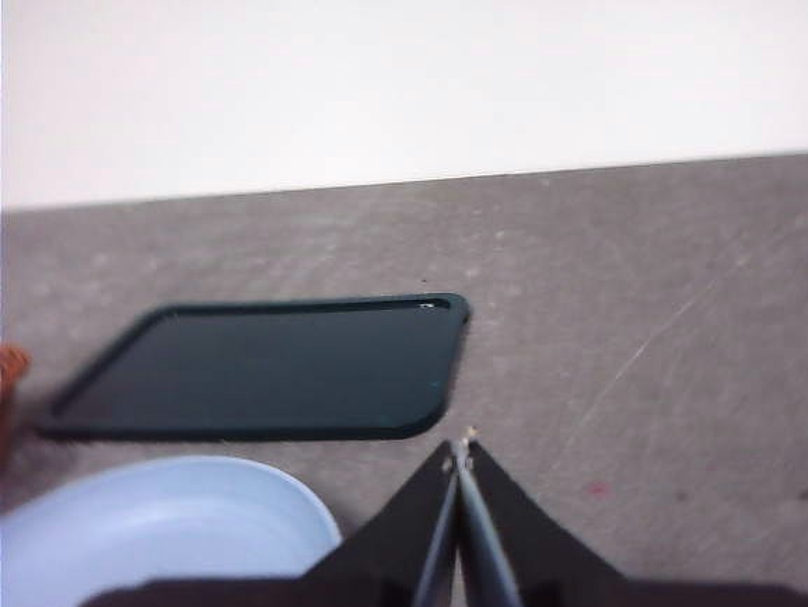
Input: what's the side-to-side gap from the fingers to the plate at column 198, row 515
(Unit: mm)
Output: 132 mm to the left
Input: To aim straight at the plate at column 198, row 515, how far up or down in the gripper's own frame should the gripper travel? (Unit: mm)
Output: 128 mm down
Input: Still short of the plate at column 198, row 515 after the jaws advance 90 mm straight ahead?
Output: yes
